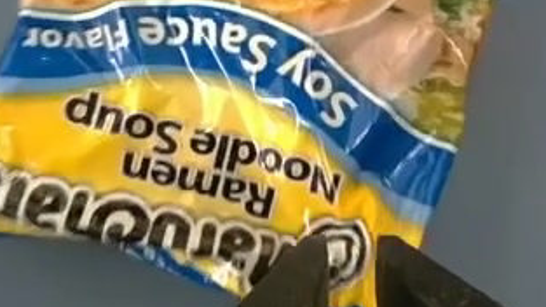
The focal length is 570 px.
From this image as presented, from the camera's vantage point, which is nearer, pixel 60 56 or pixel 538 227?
pixel 60 56

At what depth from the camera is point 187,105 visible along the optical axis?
134mm

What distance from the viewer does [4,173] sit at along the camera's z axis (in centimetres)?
13.1

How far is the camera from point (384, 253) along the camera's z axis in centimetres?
9.7

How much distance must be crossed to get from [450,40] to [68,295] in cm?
12.5

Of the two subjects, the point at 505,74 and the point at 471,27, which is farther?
the point at 505,74

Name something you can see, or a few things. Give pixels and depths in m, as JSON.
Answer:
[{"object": "yellow-and-blue Maruchan packet", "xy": [218, 140], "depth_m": 0.134}]

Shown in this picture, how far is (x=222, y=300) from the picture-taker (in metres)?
0.161

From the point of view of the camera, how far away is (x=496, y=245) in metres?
0.162

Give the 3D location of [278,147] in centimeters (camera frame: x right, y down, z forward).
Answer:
(0.1, -0.1, 13.4)

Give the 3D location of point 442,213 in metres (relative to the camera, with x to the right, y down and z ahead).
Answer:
(0.050, 0.018, 0.164)

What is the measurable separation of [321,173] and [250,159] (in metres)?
0.017

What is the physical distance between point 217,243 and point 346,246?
0.030 m

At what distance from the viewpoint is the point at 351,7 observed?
0.444 ft

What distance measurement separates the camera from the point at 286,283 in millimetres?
82

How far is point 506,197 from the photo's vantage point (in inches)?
6.47

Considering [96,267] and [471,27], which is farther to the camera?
[96,267]

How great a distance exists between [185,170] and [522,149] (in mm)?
101
